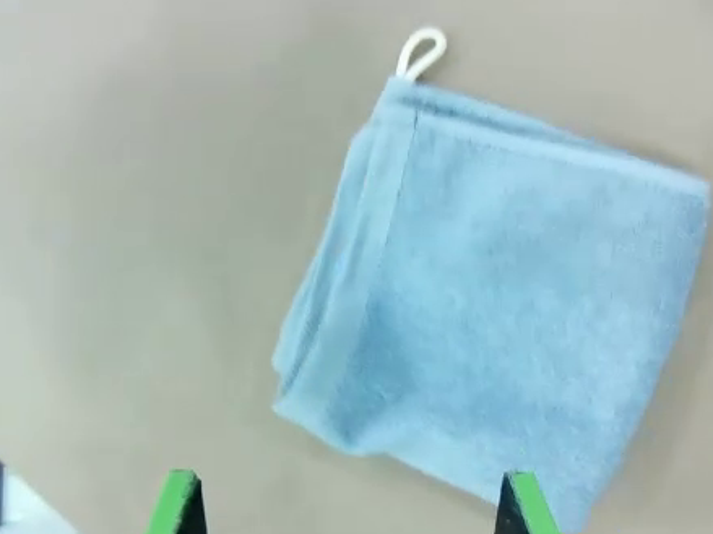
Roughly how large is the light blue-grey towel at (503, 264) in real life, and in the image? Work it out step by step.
Physical span ≈ 17.7 cm
Edge pixels: (428, 472), (553, 127)
Apparent span = √((553 - 428)² + (472 - 127)²) = 367 px
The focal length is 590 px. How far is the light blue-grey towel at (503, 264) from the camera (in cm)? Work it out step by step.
Distance from the camera = focal length × physical span / apparent span = 590 × 17.7 / 367 = 28.5 cm
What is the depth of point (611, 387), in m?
0.251
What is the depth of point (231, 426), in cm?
35.6
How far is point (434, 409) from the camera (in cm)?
28.0
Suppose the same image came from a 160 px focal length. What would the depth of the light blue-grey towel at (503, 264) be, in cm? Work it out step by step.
Distance from the camera = focal length × physical span / apparent span = 160 × 17.7 / 367 = 7.7 cm
